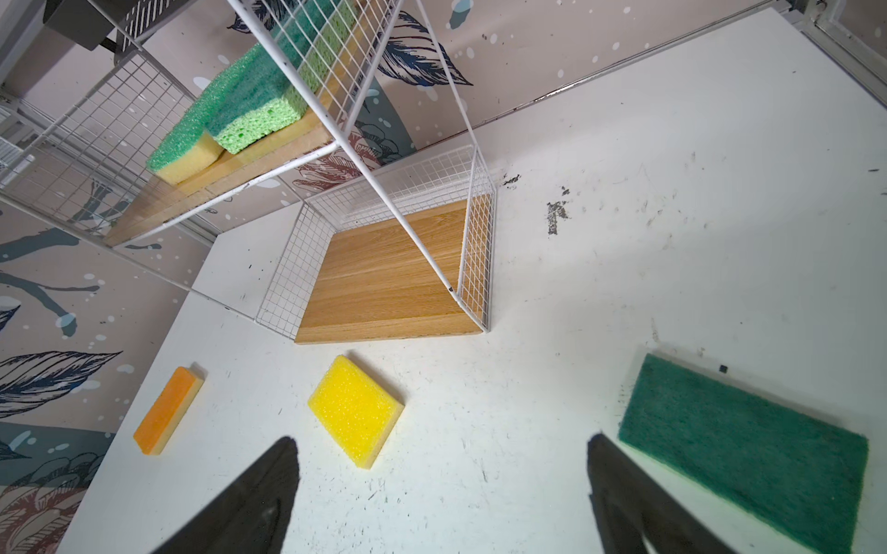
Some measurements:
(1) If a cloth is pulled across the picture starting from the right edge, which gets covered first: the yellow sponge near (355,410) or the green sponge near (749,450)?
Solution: the green sponge
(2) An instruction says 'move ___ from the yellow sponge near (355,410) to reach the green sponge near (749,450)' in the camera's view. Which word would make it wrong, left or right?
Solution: left
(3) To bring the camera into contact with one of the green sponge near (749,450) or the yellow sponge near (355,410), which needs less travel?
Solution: the green sponge
